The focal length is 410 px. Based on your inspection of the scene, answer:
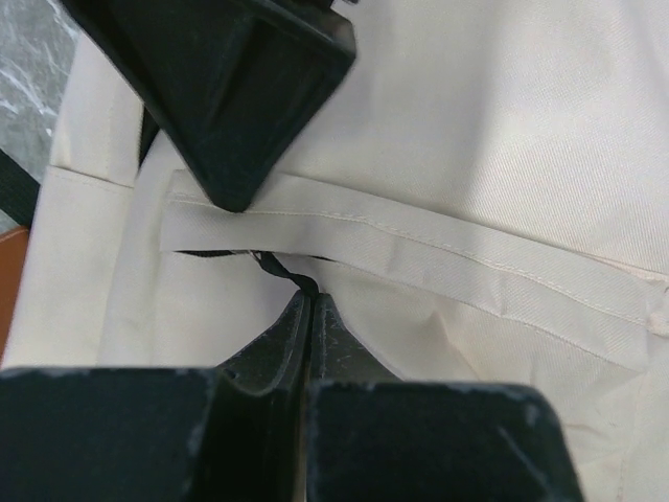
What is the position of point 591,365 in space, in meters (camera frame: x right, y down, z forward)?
(0.118, 0.051, 0.185)

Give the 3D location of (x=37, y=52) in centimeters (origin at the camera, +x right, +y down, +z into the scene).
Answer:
(-17.7, -12.0, 24.2)

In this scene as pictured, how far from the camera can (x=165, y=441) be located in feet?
0.10

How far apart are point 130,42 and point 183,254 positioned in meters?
0.10

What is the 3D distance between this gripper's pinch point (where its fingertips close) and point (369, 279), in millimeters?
45

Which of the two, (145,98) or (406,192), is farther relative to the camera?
(406,192)

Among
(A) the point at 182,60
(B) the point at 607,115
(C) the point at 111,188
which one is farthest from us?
(C) the point at 111,188

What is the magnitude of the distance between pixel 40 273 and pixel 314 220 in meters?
0.13

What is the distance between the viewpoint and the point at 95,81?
0.19m

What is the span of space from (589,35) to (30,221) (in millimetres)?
305

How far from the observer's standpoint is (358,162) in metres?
0.18

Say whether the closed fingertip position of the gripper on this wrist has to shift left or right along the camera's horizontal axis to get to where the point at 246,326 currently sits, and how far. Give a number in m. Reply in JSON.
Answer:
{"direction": "left", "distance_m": 0.035}

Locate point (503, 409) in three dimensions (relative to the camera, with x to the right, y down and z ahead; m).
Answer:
(0.014, 0.012, 0.032)

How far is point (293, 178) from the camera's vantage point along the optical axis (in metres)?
0.18

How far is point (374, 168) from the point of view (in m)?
0.18

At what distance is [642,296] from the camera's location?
184 mm

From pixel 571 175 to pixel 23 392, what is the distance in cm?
20.1

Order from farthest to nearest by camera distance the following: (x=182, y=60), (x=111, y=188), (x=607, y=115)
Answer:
(x=111, y=188)
(x=607, y=115)
(x=182, y=60)

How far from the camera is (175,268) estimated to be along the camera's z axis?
0.19 m

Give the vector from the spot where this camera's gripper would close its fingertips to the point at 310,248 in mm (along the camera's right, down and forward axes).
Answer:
(-4, -20, 30)

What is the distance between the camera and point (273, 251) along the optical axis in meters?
0.18

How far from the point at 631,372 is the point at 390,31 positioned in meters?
0.19

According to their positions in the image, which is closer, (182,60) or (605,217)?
(182,60)

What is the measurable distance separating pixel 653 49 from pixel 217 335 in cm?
22.5

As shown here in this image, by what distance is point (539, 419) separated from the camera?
32 mm

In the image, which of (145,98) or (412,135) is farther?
(412,135)

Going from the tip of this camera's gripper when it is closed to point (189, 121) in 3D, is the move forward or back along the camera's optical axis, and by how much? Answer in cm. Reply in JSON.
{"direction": "back", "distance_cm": 2.8}
